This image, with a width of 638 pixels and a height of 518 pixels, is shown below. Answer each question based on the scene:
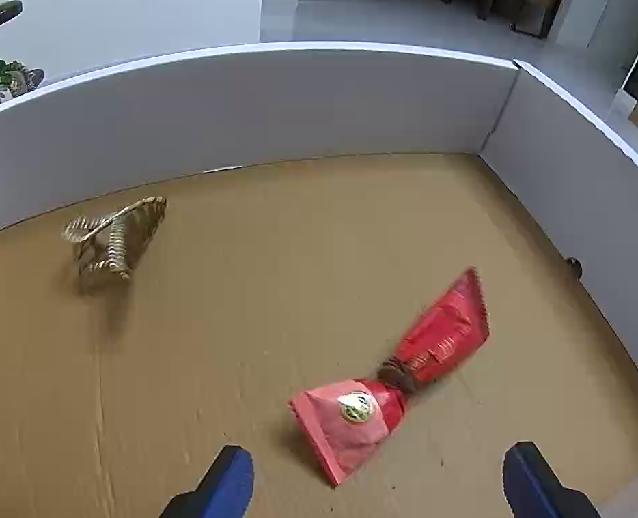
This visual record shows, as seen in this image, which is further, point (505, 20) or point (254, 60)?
point (505, 20)

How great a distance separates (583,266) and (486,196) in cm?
8.5

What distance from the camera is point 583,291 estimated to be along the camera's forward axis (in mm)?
234

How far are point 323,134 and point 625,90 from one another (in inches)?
146.02

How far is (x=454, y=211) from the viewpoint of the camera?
0.265 meters

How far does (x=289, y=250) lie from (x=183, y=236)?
0.199 ft

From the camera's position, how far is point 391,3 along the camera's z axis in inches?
126.37

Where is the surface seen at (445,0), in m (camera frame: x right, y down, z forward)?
(1.186, -2.815, 3.707)

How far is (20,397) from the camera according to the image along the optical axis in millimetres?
158

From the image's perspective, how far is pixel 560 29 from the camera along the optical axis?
323.6 cm

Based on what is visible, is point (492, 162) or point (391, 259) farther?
point (492, 162)

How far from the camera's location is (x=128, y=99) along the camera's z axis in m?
0.209

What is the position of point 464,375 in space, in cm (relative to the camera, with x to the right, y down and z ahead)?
(7.0, 5.5, 18.7)

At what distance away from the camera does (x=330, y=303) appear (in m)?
0.207

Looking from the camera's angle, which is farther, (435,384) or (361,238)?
(361,238)

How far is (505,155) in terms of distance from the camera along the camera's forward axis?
29.3 centimetres

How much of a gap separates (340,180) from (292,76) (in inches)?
3.00
